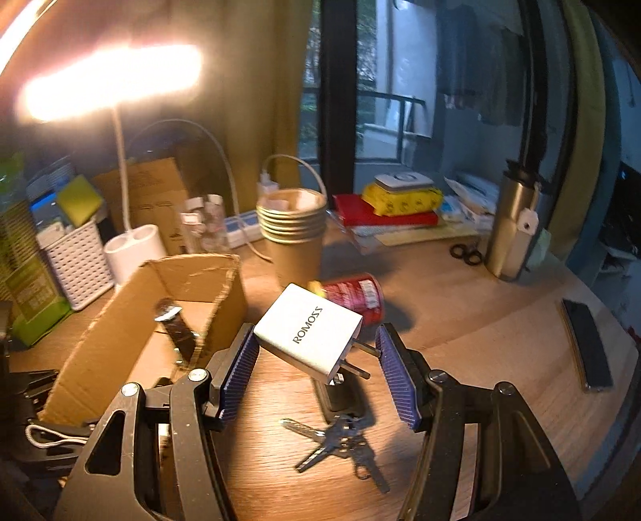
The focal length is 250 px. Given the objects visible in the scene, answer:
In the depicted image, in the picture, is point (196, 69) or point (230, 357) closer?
point (230, 357)

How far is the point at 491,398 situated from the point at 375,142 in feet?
8.510

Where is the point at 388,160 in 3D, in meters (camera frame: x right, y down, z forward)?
(0.661, -0.944, 2.079)

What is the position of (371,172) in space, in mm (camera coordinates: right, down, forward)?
(469, -773, 1986)

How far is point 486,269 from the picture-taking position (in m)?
0.321

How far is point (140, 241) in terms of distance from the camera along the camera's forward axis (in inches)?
10.72

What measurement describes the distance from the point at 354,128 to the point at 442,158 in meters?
1.868

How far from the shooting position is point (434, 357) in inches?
8.34

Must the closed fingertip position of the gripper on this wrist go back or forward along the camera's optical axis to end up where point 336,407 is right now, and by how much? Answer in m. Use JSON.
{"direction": "forward", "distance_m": 0.035}

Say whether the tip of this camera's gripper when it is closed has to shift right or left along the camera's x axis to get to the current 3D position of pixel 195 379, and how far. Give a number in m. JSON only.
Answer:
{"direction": "left", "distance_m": 0.043}

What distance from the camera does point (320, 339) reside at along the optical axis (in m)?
0.104

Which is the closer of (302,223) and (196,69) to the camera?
(302,223)

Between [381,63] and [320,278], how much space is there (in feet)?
8.811

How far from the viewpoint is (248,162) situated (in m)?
0.396

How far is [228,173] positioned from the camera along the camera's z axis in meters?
0.388

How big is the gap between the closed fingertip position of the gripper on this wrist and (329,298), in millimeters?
87

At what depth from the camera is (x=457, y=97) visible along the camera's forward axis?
45.38 inches

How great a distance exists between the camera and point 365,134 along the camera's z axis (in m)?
2.481

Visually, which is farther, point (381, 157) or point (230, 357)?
point (381, 157)

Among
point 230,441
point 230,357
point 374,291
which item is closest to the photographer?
point 230,357

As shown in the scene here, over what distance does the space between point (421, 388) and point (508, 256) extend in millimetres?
309

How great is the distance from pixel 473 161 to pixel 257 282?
232.0 cm

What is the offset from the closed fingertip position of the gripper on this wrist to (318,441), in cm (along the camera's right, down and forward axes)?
(0.0, 10.0, 2.3)

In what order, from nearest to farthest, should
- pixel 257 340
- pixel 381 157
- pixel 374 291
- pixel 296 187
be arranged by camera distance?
pixel 257 340
pixel 374 291
pixel 296 187
pixel 381 157

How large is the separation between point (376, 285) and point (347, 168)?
397 mm

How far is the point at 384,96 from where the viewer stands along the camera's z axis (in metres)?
1.747

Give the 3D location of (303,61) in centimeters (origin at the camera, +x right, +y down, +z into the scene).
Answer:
(-2.2, -33.0, 30.6)
